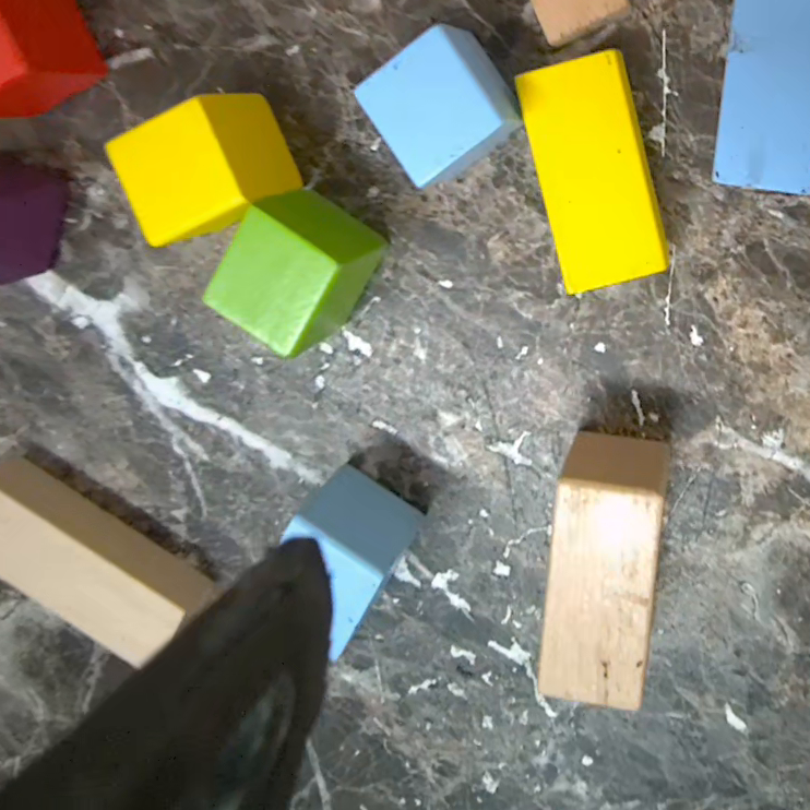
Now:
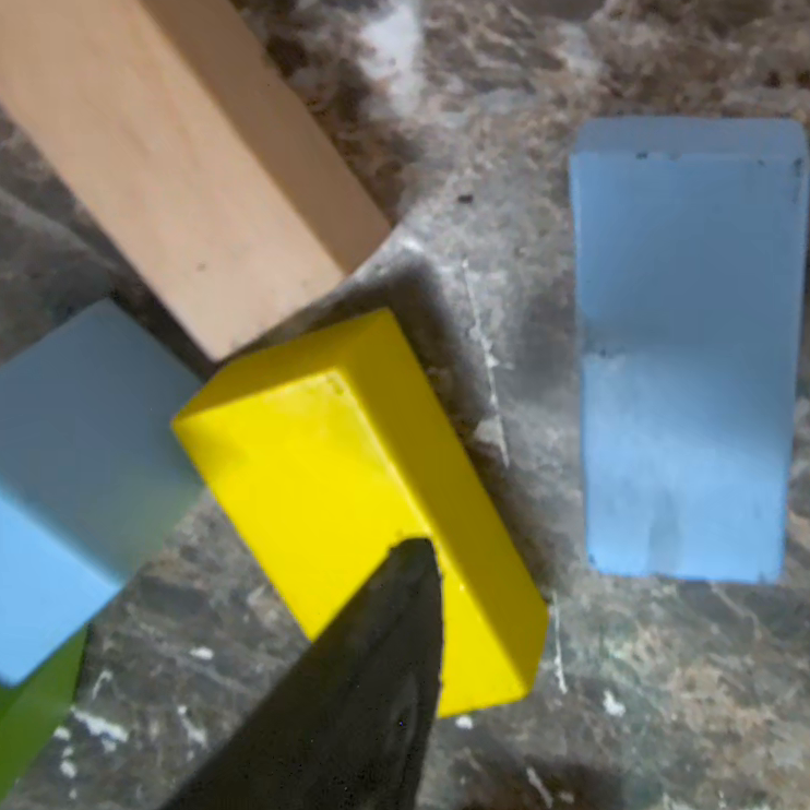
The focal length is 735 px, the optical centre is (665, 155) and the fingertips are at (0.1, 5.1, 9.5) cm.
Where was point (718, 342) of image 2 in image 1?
[794, 54]
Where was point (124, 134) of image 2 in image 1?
out of view
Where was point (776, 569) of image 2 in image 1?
[806, 225]
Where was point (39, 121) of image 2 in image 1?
out of view
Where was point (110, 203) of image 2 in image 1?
out of view
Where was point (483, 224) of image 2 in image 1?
[676, 12]
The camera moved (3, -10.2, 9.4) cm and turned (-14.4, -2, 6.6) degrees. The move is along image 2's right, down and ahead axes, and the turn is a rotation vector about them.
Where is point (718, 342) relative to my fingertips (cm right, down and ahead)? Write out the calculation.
Same point in image 1: (794, 54)
Lens distortion: small
Corrected for the turn = (794, 54) rotated by (14.4, 2, -6.6) degrees = (806, -164)
Parallax in y = -164 - 342 = -506 px
Pixels from centre = -164 - 155 = -319 px
Depth = (focal length * move down - pixels from centre * move ahead) / parallax = (735 * (-10.2) - (-319) * 9.4) / (-506) = (-7497 - (-2998.6)) / (-506) = -4498.4 / (-506) = 8.9 cm
Right of the camera ~ 0.6 cm
Down from the camera ~ 2.1 cm
Offset = (right, down, depth) - fingertips = (0.6, 2.1, 8.9) - (0.1, 5.1, 9.5) = (0.5, -3.0, -0.6) cm
Would closing now pinch that exact spot? no
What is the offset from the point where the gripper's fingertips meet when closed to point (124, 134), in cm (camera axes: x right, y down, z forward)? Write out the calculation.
Same point in image 1: out of view, so can't triangulate
Estimated depth ~ 9.0 cm
Right of the camera = (x - centre x) * depth / focal length = (124 - 665) * 9.0 / 735 = -6.6 cm
Down from the camera = (y - centre y) * depth / focal length = (134 - 155) * 9.0 / 735 = -0.3 cm
Offset = (right, down, depth) - fingertips = (-6.6, -0.3, 9.0) - (0.1, 5.1, 9.5) = (-6.7, -5.4, -0.5) cm
Would closing now pinch that exact spot? no
